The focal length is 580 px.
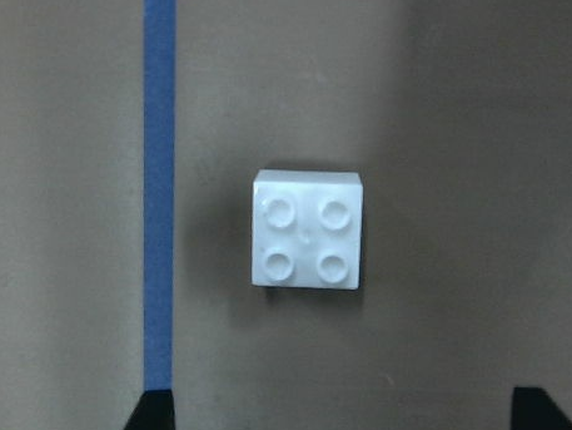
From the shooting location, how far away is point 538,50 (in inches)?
6.88

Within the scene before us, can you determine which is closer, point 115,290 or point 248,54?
point 248,54

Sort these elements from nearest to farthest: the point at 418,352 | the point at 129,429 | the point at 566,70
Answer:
the point at 129,429 < the point at 566,70 < the point at 418,352

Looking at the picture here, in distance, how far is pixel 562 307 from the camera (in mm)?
192

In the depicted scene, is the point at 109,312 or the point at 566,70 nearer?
the point at 566,70

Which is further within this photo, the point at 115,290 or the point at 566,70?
the point at 115,290

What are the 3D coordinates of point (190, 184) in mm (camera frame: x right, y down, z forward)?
(-31, -10, 192)

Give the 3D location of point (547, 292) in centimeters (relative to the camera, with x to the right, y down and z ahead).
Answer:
(8.7, 2.6, 19.2)

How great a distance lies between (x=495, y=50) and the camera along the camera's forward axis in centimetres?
17.6

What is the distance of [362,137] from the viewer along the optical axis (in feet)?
0.607

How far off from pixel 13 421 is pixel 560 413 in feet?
0.603

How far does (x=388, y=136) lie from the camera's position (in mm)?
184

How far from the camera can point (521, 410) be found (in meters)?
0.140

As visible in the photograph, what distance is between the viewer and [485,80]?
0.178 m

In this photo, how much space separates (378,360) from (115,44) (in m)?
0.136

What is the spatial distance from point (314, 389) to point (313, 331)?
21mm

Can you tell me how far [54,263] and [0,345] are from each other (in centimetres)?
3.7

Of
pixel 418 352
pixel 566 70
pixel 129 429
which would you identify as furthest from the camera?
pixel 418 352

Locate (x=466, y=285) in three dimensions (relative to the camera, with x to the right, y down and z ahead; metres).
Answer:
(0.060, 0.023, 0.193)

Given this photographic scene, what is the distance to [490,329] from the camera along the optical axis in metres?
0.196

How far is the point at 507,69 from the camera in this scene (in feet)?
0.580

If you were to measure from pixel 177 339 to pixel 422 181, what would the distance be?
10.0 centimetres

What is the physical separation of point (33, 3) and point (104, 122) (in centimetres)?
4.3
